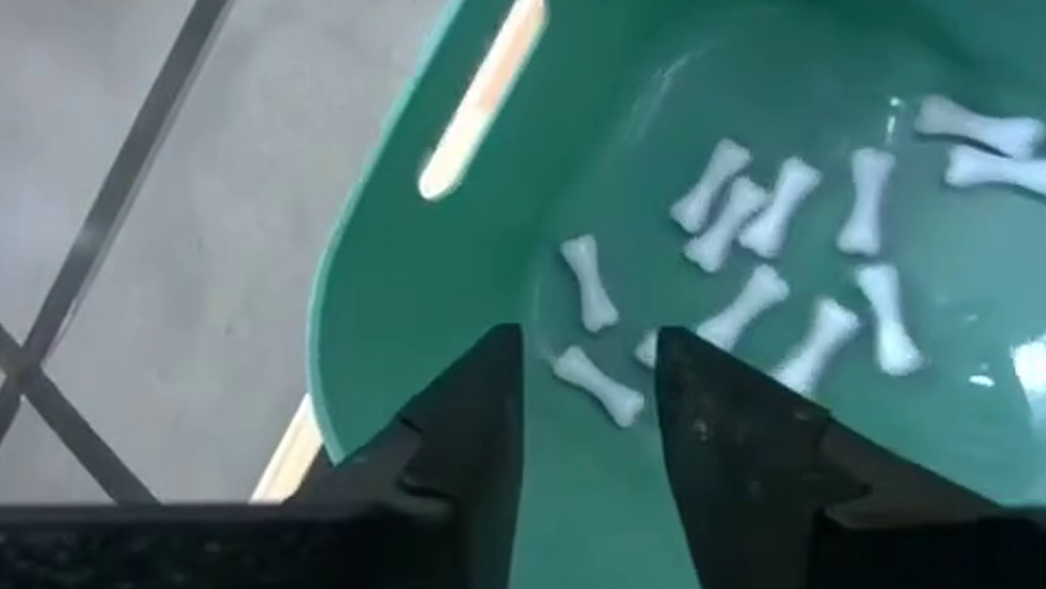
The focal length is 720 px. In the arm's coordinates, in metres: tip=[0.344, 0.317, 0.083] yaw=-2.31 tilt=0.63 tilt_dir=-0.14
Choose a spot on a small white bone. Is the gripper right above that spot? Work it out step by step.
Small white bone: pixel (576, 370)
Spot straight below the gripper: (684, 353)
Error right in the picture ≈ -0.027 m
Error up in the picture ≈ -0.004 m
Picture right, in the arm's axes = (cos(yaw), sin(yaw)) = (cos(-2.31), sin(-2.31)) = (-0.674, -0.739)
Picture up, in the arm's axes = (-sin(yaw), cos(yaw)) = (0.739, -0.674)
Move = error right * picture right + error up * picture up = -0.027 * (-0.674, -0.739) + (-0.004) * (0.739, -0.674) = (0.015, 0.023) m
New position = tip + move = (0.344, 0.317) + (0.015, 0.023) = (0.359, 0.340) m
Length of the move = sqrt(0.015^2 + 0.023^2) = 0.027 m
Lined up (within 0.02 m)? 0.027 >= 0.02, so no
